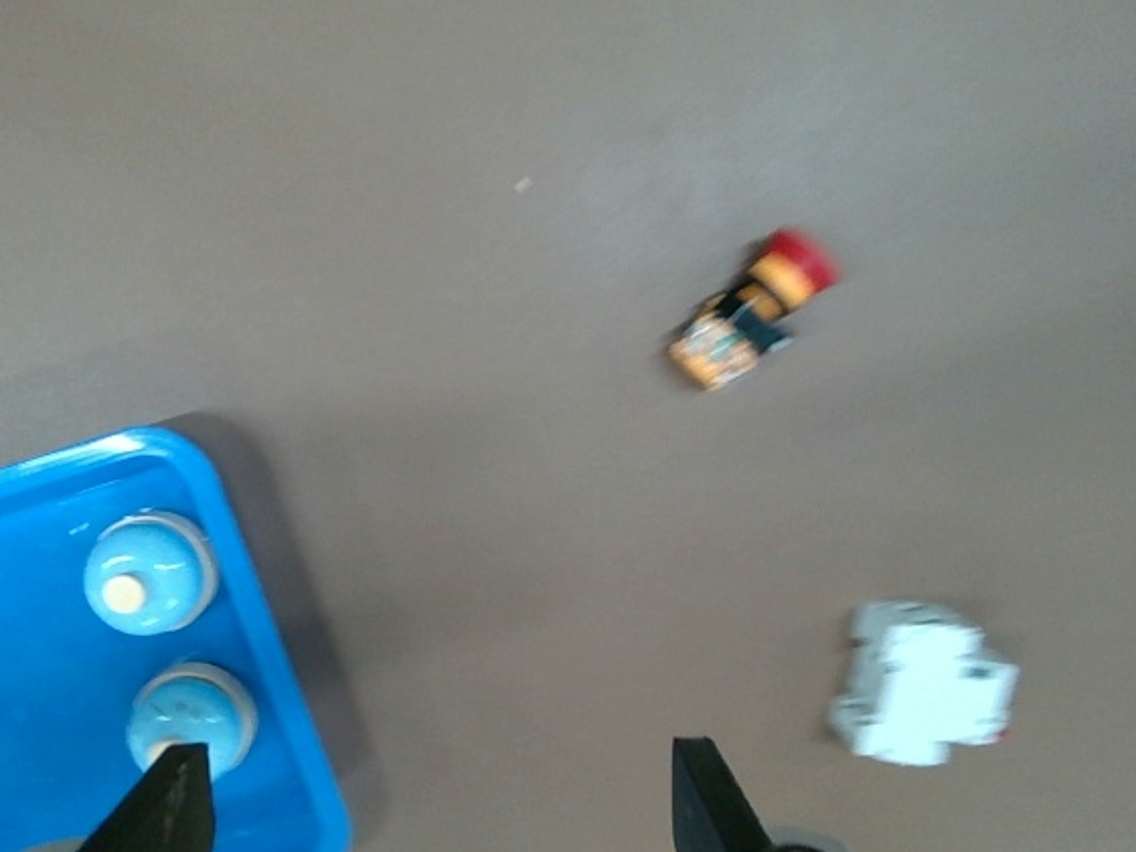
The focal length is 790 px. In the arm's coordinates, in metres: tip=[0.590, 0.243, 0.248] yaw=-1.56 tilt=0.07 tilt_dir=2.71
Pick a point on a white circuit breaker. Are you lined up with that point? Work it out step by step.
White circuit breaker: at (924, 685)
Going straight down, the gripper lands at: (480, 500)
Error right in the image ≈ 0.225 m
Error up in the image ≈ -0.090 m
Image right, in the arm's axes = (cos(yaw), sin(yaw)) = (cos(-1.56), sin(-1.56)) = (0.011, -1.000)
Image up, in the arm's axes = (-sin(yaw), cos(yaw)) = (1.000, 0.011)
Move = error right · image right + error up · image up = 0.225 · (0.011, -1.000) + (-0.090) · (1.000, 0.011) = (-0.088, -0.226) m
Goal = tip + move = (0.590, 0.243) + (-0.088, -0.226) = (0.502, 0.017) m
Length of the move = √((-0.088)² + (-0.226)²) = 0.243 m
Lined up (within 0.02 m)? 0.243 ≥ 0.02, so no
